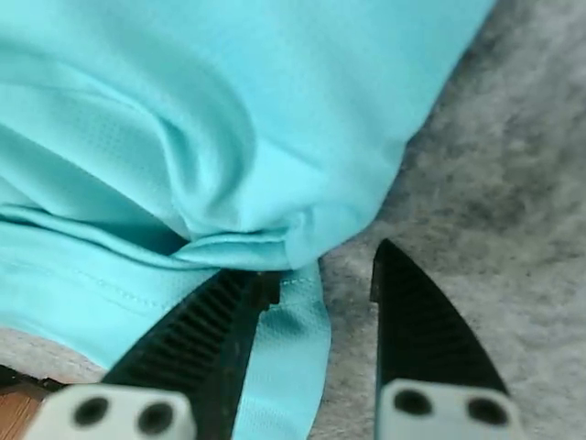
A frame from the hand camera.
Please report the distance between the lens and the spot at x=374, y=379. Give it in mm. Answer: 169 mm
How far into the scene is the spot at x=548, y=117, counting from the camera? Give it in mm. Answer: 78 mm
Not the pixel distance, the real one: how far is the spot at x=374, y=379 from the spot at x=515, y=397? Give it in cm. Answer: 5.1 cm
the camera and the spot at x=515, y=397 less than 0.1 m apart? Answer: nope
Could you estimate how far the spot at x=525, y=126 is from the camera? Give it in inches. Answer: 3.1 in
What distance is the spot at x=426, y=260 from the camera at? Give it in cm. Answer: 11.3 cm
